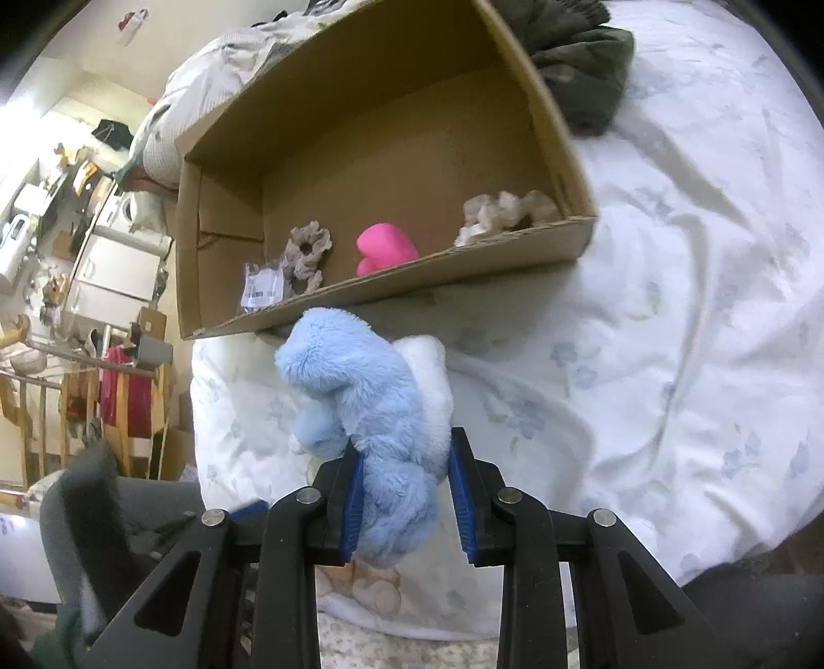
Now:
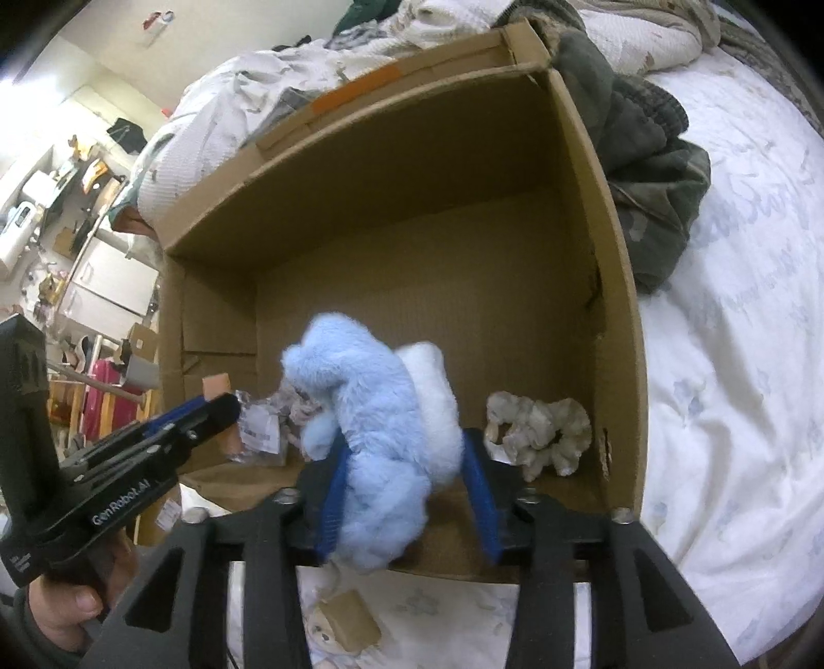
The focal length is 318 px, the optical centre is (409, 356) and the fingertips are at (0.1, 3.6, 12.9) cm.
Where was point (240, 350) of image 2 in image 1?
[250, 236]
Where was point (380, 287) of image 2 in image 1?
[365, 152]
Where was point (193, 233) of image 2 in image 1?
[207, 137]
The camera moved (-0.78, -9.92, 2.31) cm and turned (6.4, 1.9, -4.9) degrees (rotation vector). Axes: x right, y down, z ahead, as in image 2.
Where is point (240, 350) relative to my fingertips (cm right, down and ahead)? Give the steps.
In image 1: (250, 236)
Lens distortion: too large to triangulate
Estimated depth: about 25.9 cm
Right of the camera: about -15.3 cm
Down from the camera: about -0.6 cm
Offset = (right, down, depth) - fingertips = (-15.3, -0.6, 25.9) - (0.1, 3.6, 12.9) = (-15.4, -4.2, 13.0) cm
Between the fingers? no
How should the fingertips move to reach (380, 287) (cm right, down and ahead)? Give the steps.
In image 1: (365, 152)
Lens distortion: too large to triangulate
Estimated depth: about 21.9 cm
Right of the camera: about -2.1 cm
Down from the camera: about -4.9 cm
Offset = (right, down, depth) - fingertips = (-2.1, -4.9, 21.9) - (0.1, 3.6, 12.9) = (-2.2, -8.5, 9.0) cm
Between the fingers? no
